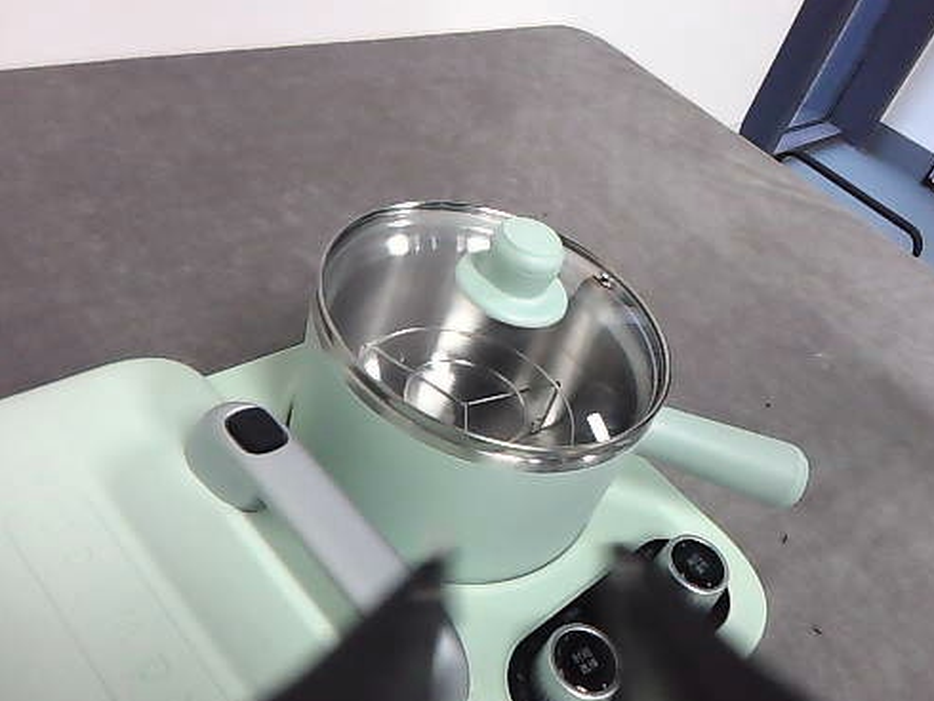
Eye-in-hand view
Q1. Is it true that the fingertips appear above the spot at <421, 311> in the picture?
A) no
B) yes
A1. A

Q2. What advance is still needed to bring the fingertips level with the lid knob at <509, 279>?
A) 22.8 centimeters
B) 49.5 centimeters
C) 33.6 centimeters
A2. A

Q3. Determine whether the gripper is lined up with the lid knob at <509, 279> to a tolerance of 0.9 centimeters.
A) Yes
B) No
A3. B

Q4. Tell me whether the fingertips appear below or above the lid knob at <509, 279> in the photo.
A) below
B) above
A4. A

